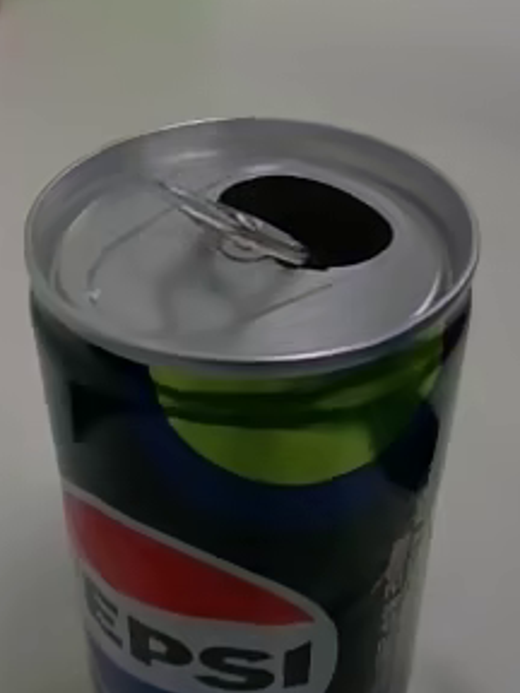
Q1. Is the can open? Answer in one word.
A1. Yes

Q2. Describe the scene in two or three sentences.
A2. An opened Pepsi can with a silver top stands against a plain, light grey background. Its tab is raised beside the dark opening. The side is mostly black, with a green rounded shape near the top and a red, white and blue logo below.

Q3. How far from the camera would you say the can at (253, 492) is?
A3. 0.101 m

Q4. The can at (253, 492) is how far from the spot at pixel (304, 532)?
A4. 0.009 m

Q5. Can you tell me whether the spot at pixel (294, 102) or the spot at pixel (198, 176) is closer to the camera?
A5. The spot at pixel (198, 176)

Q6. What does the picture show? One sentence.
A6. The picture shows a close-up of an opened, mostly black Pepsi can against a plain grey background.

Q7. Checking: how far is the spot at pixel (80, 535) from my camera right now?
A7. 0.121 m

